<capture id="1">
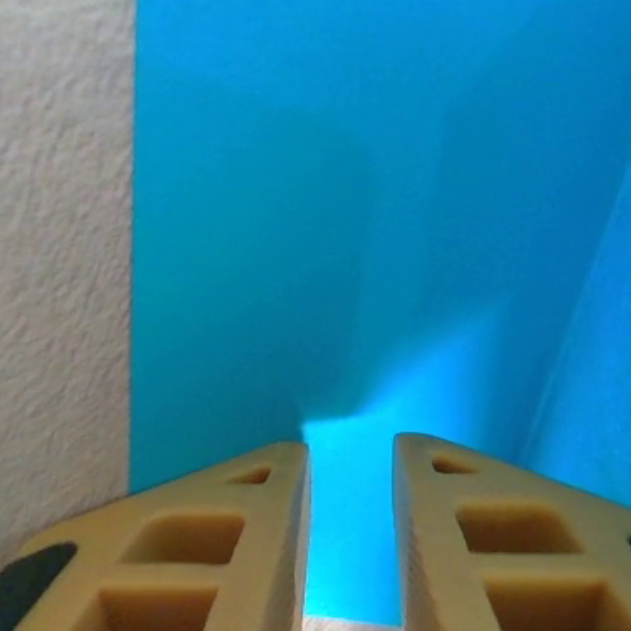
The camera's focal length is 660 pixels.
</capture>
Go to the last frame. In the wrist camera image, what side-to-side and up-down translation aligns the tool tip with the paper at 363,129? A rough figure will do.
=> 2 millimeters right, 51 millimeters up
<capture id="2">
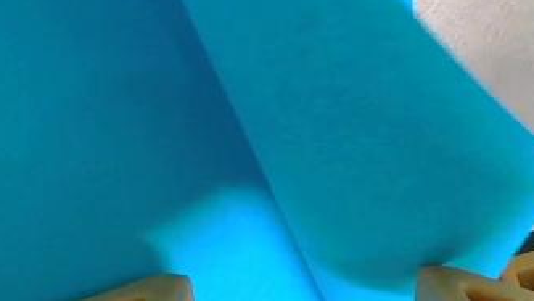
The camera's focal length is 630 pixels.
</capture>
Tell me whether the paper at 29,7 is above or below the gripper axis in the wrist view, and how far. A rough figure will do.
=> 46 millimeters up
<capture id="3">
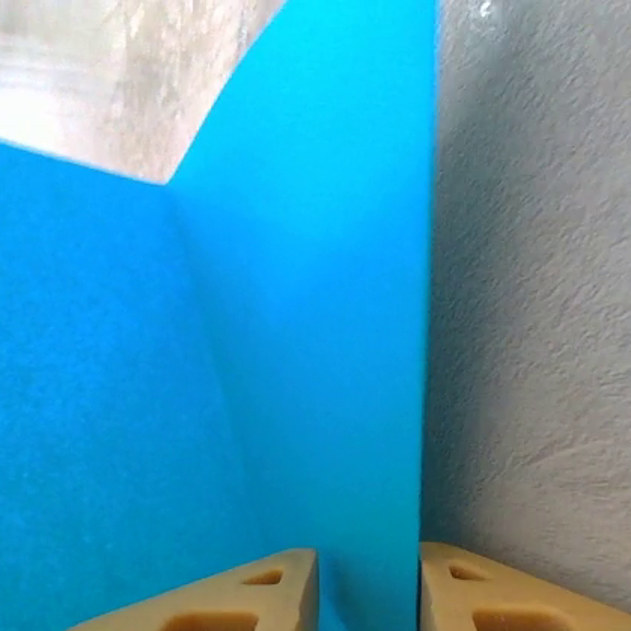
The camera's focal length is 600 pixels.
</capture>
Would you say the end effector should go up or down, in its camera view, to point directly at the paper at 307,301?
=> Up
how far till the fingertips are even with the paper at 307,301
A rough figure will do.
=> 19 millimeters
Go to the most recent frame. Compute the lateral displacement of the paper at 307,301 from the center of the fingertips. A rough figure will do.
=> 10 millimeters left
